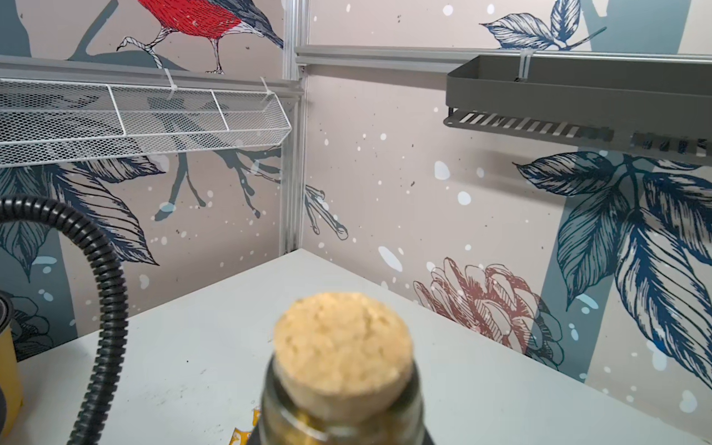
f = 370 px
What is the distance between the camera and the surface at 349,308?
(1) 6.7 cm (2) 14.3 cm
(1) 6.7 cm
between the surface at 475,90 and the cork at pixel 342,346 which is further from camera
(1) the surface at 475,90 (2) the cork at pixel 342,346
(1) the surface at 475,90
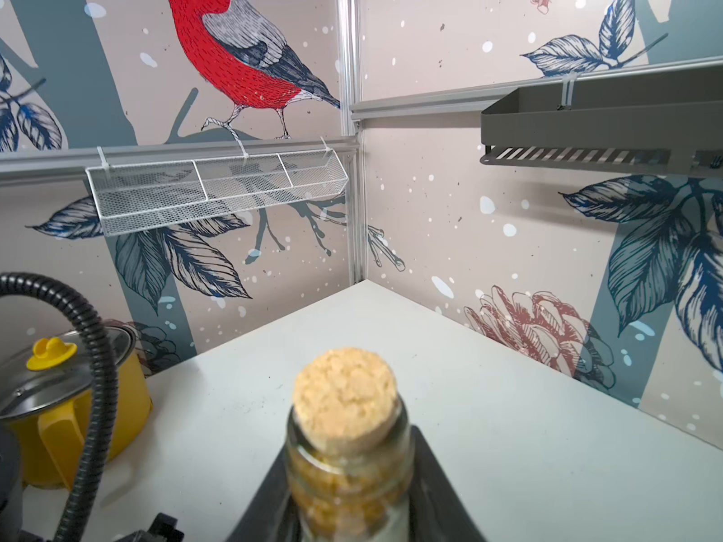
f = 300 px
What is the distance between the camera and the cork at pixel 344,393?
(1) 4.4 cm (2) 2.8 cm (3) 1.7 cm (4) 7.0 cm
(4) 7.0 cm
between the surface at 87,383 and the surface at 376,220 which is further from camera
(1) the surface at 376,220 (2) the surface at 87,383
(1) the surface at 376,220
